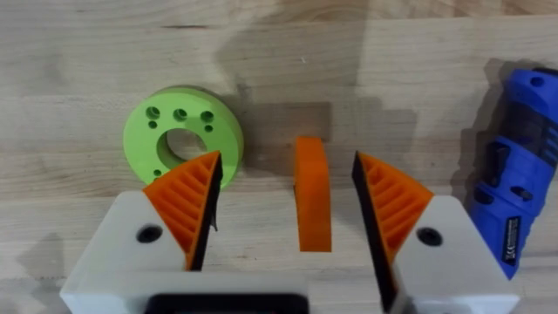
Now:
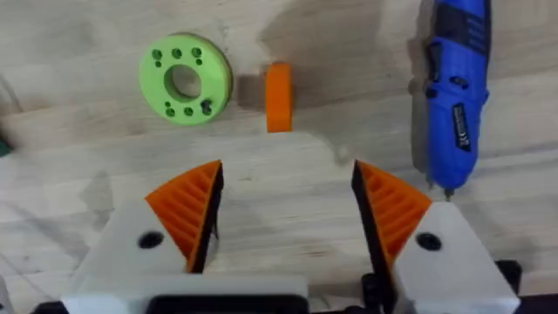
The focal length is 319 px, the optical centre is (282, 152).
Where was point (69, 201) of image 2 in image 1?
[2, 265]
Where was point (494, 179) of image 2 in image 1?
[517, 278]
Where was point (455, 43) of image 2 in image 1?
[527, 151]
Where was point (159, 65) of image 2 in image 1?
[153, 125]
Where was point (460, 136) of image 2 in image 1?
[508, 249]
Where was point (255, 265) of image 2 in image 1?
out of view
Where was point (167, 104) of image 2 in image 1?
[157, 172]
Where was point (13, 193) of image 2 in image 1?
out of view
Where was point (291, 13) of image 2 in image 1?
[334, 82]
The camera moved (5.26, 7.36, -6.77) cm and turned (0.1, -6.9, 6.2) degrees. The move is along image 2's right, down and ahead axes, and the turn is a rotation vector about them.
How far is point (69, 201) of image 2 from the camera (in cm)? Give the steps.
Same point in image 1: (2, 265)
Lens distortion: small
Corrected for the turn = (2, 265) rotated by (-0.1, 6.9, -6.2) degrees = (76, 281)
Parallax in y = 281 - 201 = 80 px
Pixels from centre = 281 - 152 = 129 px
Depth = (focal length · move down - pixels from centre · move ahead) / parallax = (319 · 7.36 - 129 · (-6.77)) / 80 = (2347.84 - (-873.33)) / 80 = 3221.17 / 80 = 40.3 cm
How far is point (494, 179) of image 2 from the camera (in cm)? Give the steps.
Same point in image 1: (517, 278)
Lens distortion: small
Corrected for the turn = (517, 278) rotated by (-0.1, 6.9, -6.2) degrees = (597, 261)
Parallax in x = 597 - 494 = 103 px
Pixels from centre = 597 - 282 = 315 px
Depth = (focal length · move right - pixels from centre · move ahead) / parallax = (319 · 5.26 - 315 · (-6.77)) / 103 = (1677.94 - (-2132.55)) / 103 = 3810.49 / 103 = 37.0 cm
